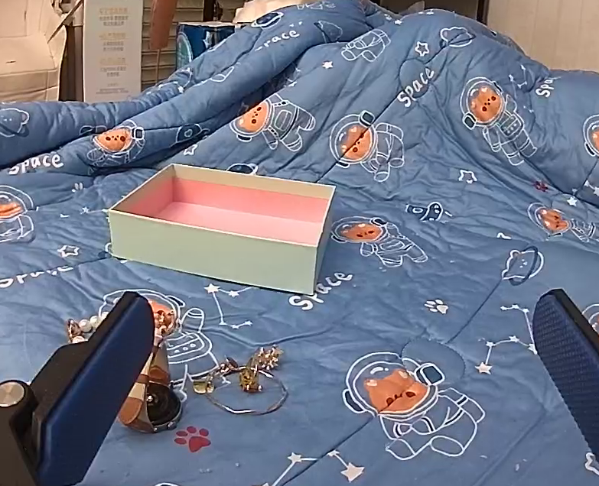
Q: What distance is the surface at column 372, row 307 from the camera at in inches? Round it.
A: 16 in
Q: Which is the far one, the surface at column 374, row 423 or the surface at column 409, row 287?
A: the surface at column 409, row 287
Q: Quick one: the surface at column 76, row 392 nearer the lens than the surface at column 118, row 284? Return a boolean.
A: true
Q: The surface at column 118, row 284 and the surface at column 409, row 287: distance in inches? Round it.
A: 10 in
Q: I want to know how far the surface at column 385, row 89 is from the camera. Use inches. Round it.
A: 24 in
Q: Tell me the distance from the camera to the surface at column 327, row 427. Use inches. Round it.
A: 11 in
